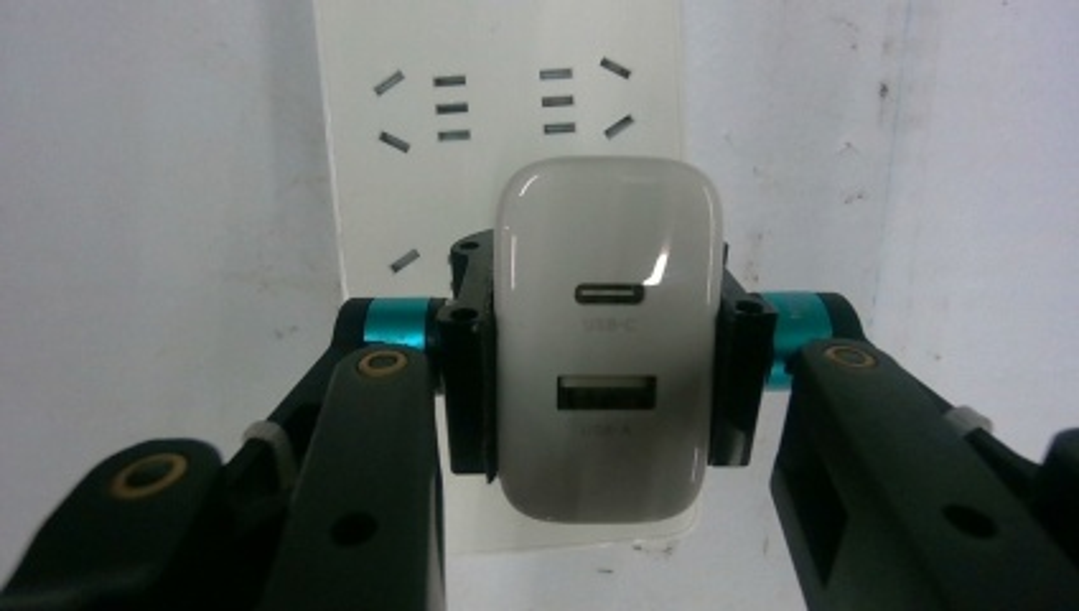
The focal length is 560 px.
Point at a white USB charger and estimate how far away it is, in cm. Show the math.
Position in the image: (606, 344)
Opposite edges: (608, 159), (608, 520)
Apparent size = 520 - 159 = 361 px
True size ≈ 5.8 cm
Depth = focal length × true size / apparent size = 560 × 5.8 / 361 = 9.0 cm
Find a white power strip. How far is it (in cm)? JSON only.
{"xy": [510, 115], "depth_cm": 13.2}
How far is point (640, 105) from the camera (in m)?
0.13
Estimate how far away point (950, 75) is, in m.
0.16
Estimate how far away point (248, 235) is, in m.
0.16
